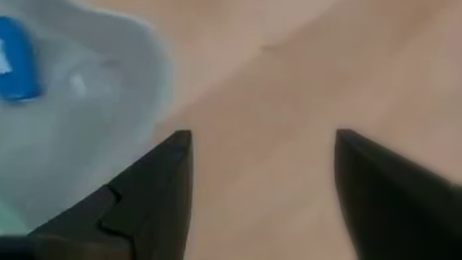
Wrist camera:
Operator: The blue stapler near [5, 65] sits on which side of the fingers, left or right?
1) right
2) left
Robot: 2
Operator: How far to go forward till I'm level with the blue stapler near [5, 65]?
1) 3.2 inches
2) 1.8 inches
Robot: 1
